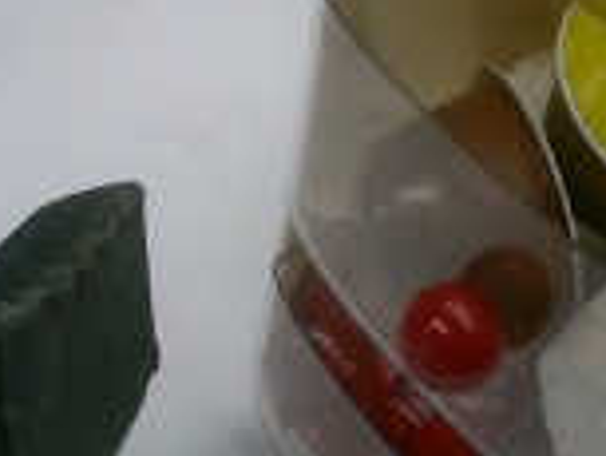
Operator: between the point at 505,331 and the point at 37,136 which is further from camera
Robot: Checking the point at 505,331 against the point at 37,136, the farther from the camera turns out to be the point at 37,136.
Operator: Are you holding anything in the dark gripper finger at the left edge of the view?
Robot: No, nothing is being held by the dark finger at the left.
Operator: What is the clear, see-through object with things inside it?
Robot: A transparent plastic container
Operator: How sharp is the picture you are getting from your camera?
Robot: The picture is rather blurry and low in detail.
